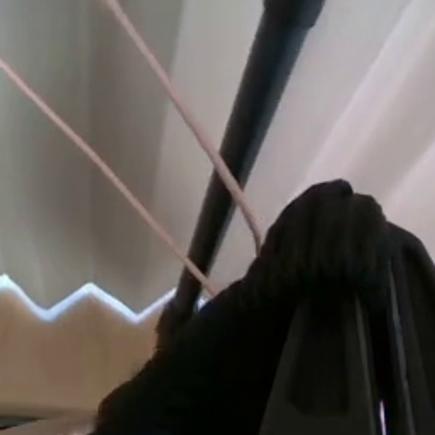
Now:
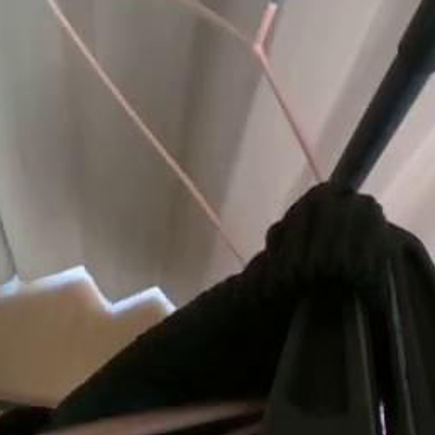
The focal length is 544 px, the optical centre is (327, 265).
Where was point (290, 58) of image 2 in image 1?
[200, 28]
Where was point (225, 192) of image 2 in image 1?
[151, 179]
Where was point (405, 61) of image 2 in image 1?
[275, 15]
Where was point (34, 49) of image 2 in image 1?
out of view
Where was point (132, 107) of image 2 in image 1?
[34, 93]
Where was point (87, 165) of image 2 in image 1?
out of view
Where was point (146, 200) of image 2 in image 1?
[66, 194]
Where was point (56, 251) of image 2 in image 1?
out of view
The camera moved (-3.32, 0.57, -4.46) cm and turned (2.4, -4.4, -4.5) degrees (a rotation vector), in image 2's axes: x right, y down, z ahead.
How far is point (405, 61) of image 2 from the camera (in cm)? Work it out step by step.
In image 1: (275, 15)
Lens distortion: small
Without the rotation = (275, 15) rotated by (-2.4, 4.4, 4.5) degrees = (336, 41)
Shift in x = 336 − 405 = -69 px
Pixels from centre = 336 − 327 = 9 px
Depth = (focal length × move right − pixels from centre × move ahead) / shift = (544 × (-3.32) − 9 × (-4.46)) / (-69) = (-1806.08 − (-40.14)) / (-69) = -1765.94 / (-69) = 25.6 cm
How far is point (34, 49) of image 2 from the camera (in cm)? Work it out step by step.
In image 1: out of view, so can't triangulate
Estimated depth ≈ 77.4 cm
